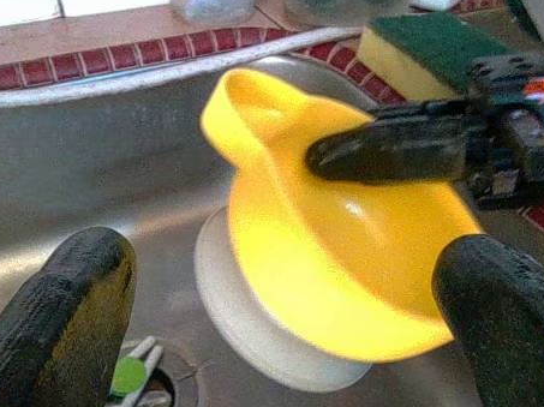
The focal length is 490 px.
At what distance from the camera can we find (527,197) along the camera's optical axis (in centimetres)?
20.2

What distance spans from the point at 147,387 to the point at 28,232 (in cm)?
14.6

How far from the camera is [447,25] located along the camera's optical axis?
32.6 cm

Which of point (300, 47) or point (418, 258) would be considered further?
point (300, 47)

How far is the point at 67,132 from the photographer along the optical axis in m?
0.32

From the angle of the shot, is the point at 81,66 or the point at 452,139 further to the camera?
the point at 81,66

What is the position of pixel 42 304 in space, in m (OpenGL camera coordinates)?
(-0.034, -0.015, -0.069)

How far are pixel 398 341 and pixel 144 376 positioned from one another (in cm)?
21.8

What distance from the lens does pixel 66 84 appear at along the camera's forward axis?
30.8 cm

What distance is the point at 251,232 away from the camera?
16.6 cm

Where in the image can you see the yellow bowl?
(346, 249)

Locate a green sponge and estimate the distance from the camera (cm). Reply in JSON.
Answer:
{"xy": [430, 37], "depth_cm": 31.1}

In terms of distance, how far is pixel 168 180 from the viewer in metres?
0.39

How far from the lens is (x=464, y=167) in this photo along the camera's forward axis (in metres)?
0.20

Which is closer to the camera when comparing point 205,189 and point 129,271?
point 129,271

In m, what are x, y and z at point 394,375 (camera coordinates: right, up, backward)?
(0.083, -0.117, -0.328)

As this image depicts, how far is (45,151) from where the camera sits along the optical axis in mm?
322

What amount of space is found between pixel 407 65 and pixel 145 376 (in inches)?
10.26

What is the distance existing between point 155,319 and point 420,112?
0.24 meters
